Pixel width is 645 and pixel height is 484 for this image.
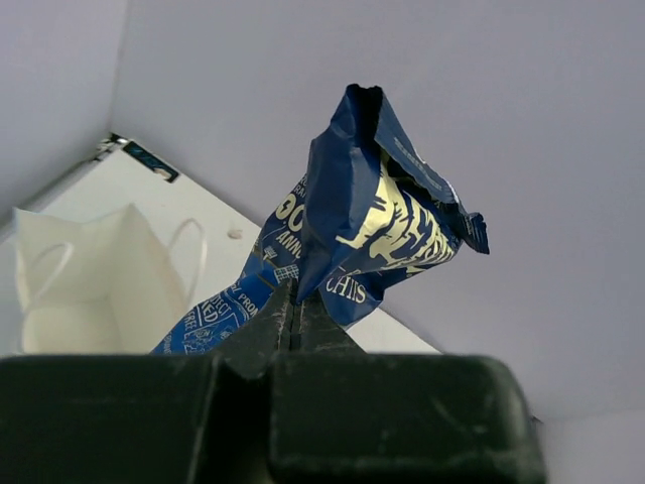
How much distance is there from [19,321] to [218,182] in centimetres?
39.8

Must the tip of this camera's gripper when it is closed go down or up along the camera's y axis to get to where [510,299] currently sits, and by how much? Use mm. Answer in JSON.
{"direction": "down", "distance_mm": 84}

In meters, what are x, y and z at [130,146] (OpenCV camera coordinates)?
(-0.355, -0.191, 0.756)

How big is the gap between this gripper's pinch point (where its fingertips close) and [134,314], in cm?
43.9

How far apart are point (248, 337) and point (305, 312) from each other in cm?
2.2

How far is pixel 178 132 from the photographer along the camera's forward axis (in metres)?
0.724

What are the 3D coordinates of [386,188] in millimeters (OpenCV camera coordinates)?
(22, -18, 123)

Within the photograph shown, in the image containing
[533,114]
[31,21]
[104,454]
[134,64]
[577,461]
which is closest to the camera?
[104,454]

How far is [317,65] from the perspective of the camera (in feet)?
1.802

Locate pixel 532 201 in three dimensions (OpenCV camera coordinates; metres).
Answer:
(0.323, -0.066, 0.583)

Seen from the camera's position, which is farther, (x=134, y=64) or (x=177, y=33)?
(x=134, y=64)

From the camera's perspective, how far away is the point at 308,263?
0.393 feet

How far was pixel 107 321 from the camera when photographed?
0.558m

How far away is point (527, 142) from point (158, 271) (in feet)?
1.635

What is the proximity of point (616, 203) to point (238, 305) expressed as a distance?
596mm

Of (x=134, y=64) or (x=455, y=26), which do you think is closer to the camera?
(x=455, y=26)

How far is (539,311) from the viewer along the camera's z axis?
2.393 feet

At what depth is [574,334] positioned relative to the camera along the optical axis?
2.427 ft

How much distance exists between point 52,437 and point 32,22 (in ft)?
1.830

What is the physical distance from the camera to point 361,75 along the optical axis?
1.771ft

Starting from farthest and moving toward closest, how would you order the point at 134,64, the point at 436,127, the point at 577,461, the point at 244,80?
1. the point at 577,461
2. the point at 134,64
3. the point at 244,80
4. the point at 436,127

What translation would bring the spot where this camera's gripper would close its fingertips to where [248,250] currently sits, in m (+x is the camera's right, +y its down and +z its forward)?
(-0.125, -0.007, 0.628)

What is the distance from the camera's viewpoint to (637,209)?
1.762ft

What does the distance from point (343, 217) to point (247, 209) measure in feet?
2.346

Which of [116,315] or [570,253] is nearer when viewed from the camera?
[116,315]

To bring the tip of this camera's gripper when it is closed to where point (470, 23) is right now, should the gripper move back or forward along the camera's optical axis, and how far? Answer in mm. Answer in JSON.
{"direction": "forward", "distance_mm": 305}

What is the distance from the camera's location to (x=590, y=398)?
0.854 m
